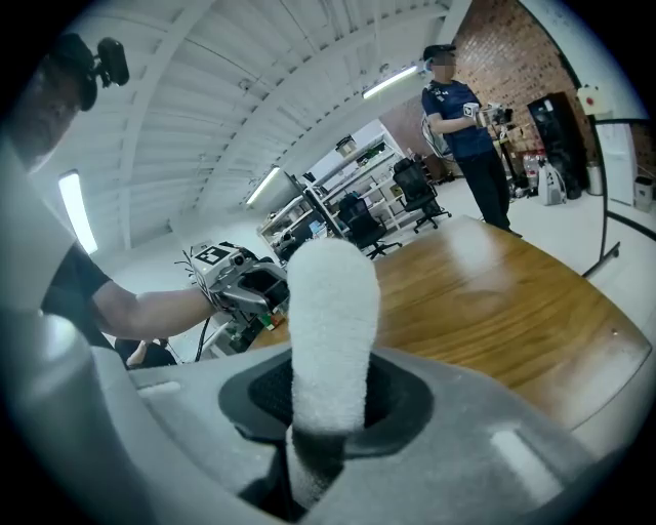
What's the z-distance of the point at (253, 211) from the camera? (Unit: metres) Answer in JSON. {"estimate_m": 4.10}
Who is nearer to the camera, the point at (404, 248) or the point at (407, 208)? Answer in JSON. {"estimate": "point at (404, 248)"}
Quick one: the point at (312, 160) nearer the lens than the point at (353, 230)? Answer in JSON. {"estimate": false}
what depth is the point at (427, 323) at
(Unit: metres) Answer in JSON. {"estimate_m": 0.23}
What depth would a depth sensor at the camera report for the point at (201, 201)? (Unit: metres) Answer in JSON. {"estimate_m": 2.41}
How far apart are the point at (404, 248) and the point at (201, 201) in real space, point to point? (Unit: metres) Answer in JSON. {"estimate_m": 3.56}
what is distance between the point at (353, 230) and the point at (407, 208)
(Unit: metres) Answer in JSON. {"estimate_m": 0.93}
